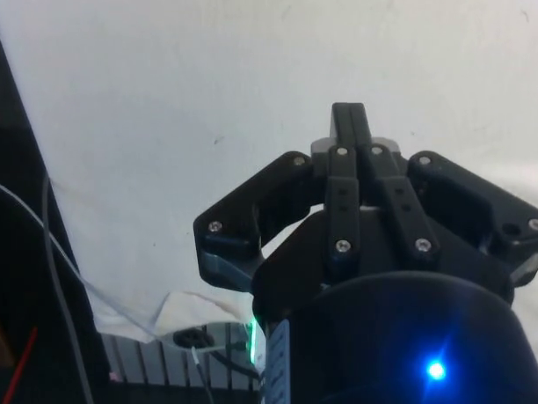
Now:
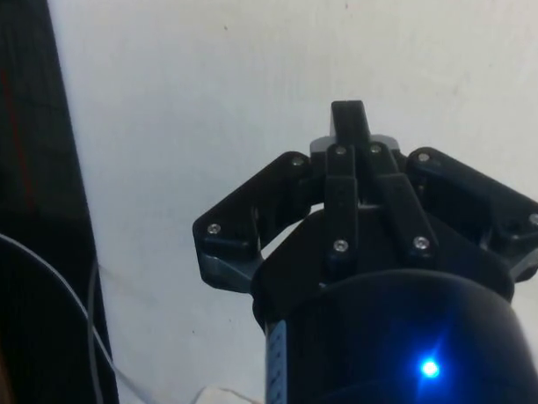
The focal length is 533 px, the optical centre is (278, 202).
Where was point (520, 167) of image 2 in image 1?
[455, 76]
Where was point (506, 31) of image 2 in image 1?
out of view
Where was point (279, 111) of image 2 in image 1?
[215, 27]
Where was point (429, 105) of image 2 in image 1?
[365, 17]
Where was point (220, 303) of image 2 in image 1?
[176, 215]
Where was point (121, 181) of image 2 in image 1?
[62, 103]
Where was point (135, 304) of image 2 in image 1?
[94, 219]
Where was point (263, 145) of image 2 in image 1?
[202, 62]
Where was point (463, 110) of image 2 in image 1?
[399, 21]
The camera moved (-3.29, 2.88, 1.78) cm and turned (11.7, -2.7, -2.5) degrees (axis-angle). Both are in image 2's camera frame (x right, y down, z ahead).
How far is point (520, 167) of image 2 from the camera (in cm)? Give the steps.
Match in image 1: (455, 76)
Lens distortion: small
Without the rotation = (455, 76) rotated by (-11.7, 2.7, 2.5) degrees = (481, 194)
Disparity in x = 481 - 520 = -39 px
Pixels from centre = 481 - 278 = 203 px
Depth = (focal length * move right - pixels from centre * move ahead) / disparity = (533 * (-3.29) - 203 * 1.78) / (-39) = (-1753.57 - 361.34) / (-39) = -2114.91 / (-39) = 54.2 cm
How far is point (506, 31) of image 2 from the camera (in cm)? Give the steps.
Match in image 1: out of view, so can't triangulate
Estimated depth ≈ 48.7 cm
